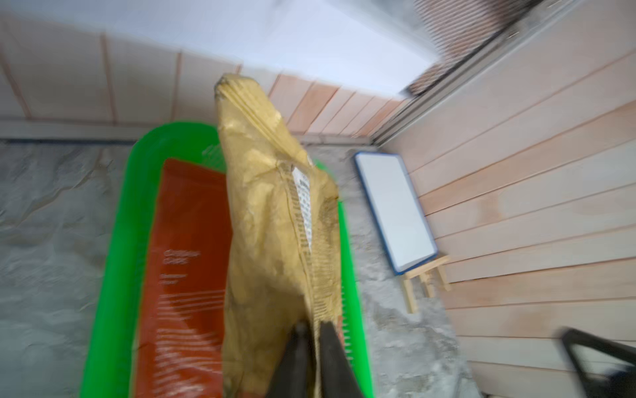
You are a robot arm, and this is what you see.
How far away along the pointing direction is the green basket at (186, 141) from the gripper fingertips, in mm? about 176 mm
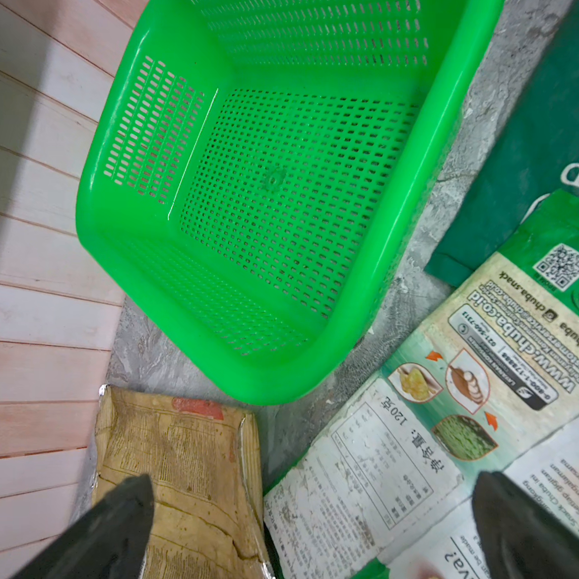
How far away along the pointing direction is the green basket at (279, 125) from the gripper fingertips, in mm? about 307 mm
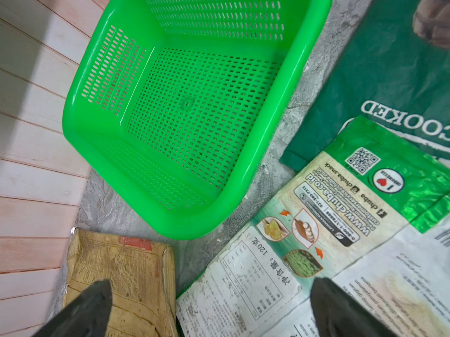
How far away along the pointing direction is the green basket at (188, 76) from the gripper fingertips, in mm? about 308 mm
